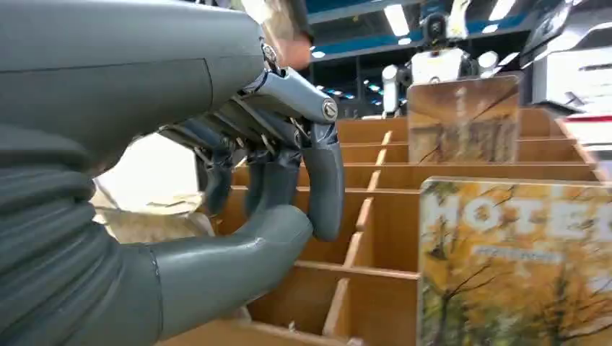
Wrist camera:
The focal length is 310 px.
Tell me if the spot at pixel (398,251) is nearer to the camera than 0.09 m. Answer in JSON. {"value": false}
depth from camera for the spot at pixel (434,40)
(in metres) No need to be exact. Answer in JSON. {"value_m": 1.92}
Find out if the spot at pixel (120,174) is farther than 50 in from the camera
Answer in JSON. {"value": false}
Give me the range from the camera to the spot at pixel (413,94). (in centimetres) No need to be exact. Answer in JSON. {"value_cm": 17}
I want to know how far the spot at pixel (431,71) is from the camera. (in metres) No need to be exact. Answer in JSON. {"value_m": 1.88}
